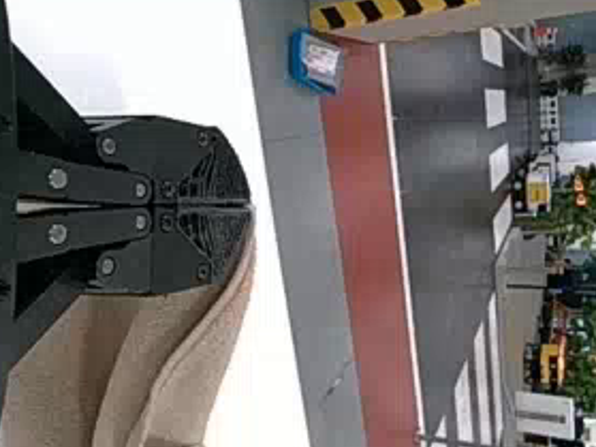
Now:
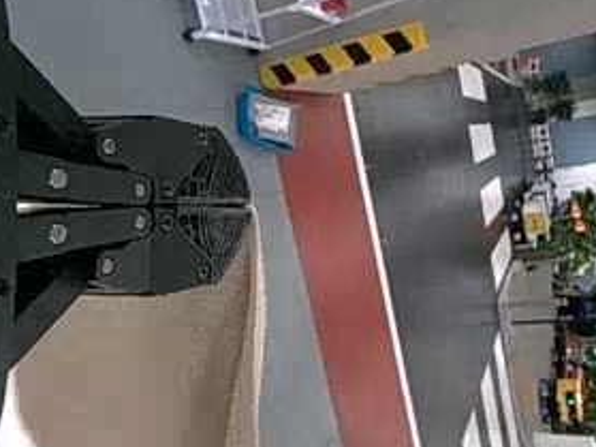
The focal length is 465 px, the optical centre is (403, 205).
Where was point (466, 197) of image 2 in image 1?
[476, 161]
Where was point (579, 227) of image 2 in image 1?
[581, 201]
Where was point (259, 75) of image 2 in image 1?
[309, 17]
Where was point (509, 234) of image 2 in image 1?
[511, 202]
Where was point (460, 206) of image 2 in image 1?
[470, 168]
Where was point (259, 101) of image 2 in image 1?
[310, 42]
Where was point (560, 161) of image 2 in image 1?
[566, 135]
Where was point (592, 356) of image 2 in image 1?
[576, 326]
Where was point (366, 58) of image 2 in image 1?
[417, 9]
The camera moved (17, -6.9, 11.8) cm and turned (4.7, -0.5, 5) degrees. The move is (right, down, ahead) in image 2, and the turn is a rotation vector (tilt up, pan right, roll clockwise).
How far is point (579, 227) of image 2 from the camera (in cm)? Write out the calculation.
In image 1: (581, 201)
Lens distortion: small
With the camera's turn undone = (581, 201) rotated by (-4.7, 0.5, -5) degrees = (587, 223)
Disparity in x = 587 - 579 = 8 px, too small to triangulate
Depth by eye ≈ 870.9 cm
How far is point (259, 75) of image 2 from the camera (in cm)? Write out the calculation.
In image 1: (309, 17)
Lens distortion: small
With the camera's turn undone = (309, 17) rotated by (-4.7, 0.5, -5) degrees = (302, 69)
Disparity in x = 302 - 259 = 43 px
Pixels from centre = 302 - 403 = -101 px
Depth = (focal length × move right - pixels from centre × move ahead) / disparity = (465 × 17 - (-101) × 11.8) / 43 = (7905 - (-1191.8)) / 43 = 9096.8 / 43 = 211.6 cm
